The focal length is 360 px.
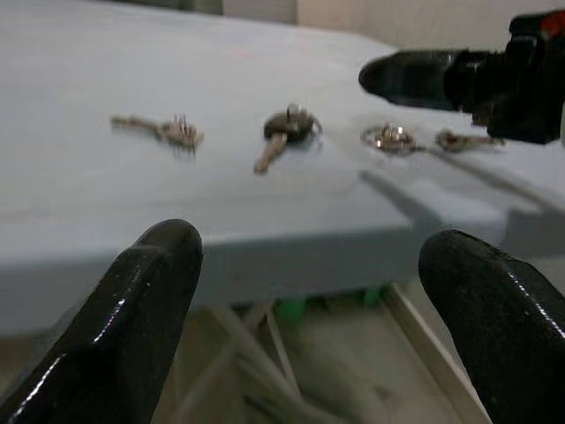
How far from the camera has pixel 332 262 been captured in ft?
0.630

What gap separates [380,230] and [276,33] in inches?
25.23

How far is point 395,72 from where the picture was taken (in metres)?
0.190

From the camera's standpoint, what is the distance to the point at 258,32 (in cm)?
69.2

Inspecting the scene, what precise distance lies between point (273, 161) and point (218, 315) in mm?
320

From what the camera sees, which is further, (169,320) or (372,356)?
(372,356)

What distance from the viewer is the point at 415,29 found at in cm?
91.6

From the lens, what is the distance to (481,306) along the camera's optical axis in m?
0.075

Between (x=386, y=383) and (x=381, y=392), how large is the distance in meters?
0.027

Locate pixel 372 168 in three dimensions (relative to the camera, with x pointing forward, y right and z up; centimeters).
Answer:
(24.3, 5.9, 3.1)

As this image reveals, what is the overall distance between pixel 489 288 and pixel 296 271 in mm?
121

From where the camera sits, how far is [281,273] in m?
0.184

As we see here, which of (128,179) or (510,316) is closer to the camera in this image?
(510,316)

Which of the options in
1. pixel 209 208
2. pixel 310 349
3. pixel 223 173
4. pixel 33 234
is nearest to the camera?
pixel 33 234

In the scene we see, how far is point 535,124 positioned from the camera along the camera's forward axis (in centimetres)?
15.5

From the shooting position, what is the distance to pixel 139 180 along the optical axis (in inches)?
7.53

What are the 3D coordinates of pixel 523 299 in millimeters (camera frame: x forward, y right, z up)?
(65, 44, -16)

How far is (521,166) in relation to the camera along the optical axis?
27.4 centimetres

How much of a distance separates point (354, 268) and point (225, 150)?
11.2cm

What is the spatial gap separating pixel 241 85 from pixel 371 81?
18.5 centimetres

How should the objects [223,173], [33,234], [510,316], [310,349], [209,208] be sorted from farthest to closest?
[310,349] → [223,173] → [209,208] → [33,234] → [510,316]

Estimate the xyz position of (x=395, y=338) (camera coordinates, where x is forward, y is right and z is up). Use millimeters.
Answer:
(990, 305, -351)

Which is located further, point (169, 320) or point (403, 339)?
point (403, 339)
